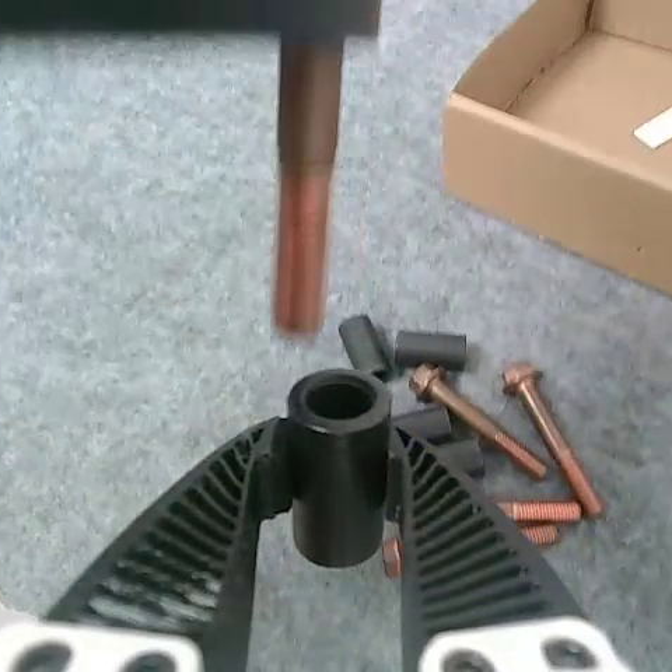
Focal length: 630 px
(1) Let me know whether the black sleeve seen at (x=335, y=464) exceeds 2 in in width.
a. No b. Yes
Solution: a
